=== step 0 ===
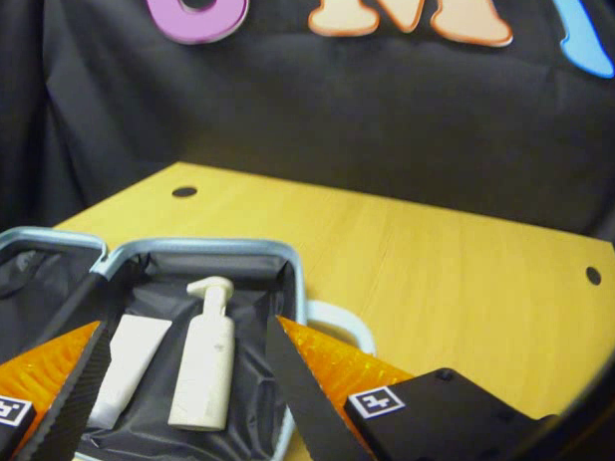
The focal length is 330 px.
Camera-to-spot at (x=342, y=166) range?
Around 24.8 in

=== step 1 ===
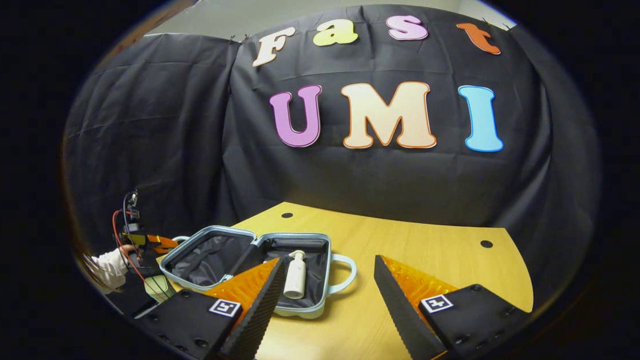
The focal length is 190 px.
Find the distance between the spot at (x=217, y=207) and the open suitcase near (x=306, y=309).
Around 41.0 in

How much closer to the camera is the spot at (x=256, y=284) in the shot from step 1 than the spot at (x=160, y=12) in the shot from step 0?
14.9 in

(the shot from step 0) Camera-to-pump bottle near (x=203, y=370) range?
Around 10.0 in

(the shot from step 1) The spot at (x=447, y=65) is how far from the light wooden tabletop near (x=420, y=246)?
Around 33.6 in

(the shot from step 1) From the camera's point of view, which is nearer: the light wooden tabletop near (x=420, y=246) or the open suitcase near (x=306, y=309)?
The open suitcase

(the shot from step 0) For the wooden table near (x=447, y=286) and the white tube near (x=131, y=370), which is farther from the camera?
The wooden table

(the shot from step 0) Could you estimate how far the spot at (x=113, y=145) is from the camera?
Around 29.6 in

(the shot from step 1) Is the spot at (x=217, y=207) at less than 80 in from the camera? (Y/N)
Y

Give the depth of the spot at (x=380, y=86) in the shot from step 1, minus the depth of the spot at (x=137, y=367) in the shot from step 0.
15.1 in

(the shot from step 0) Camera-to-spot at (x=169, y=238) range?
Around 15.7 in

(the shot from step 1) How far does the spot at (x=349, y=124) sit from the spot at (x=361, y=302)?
Around 27.9 in

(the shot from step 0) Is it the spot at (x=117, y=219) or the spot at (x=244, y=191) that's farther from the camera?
The spot at (x=244, y=191)

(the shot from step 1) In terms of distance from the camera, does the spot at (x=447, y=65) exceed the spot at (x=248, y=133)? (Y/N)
N

